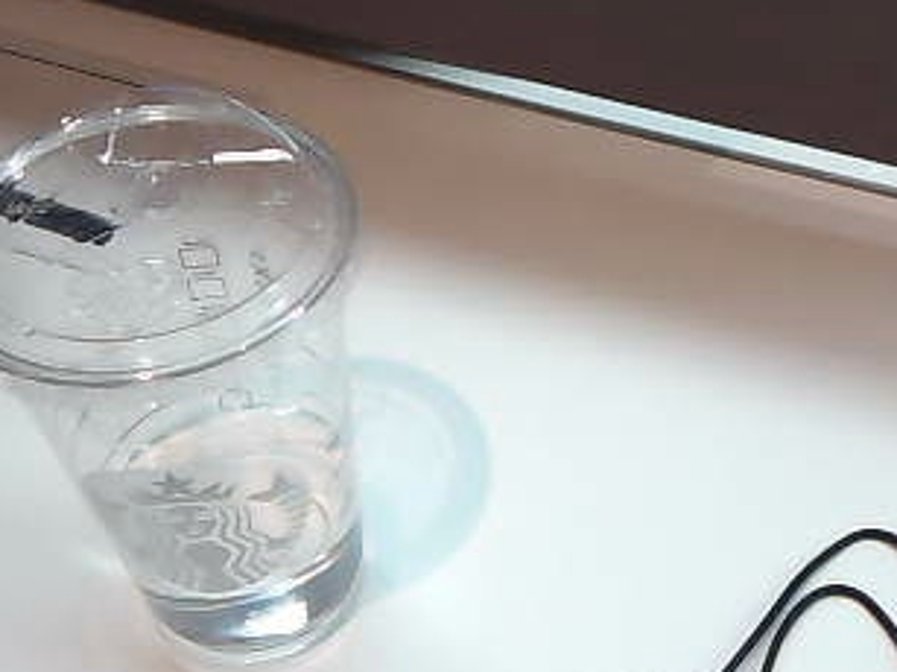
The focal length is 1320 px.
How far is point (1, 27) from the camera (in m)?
0.61
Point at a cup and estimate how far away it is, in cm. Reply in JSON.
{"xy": [144, 267], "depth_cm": 29.7}
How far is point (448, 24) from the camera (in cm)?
53.3
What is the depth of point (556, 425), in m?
0.46
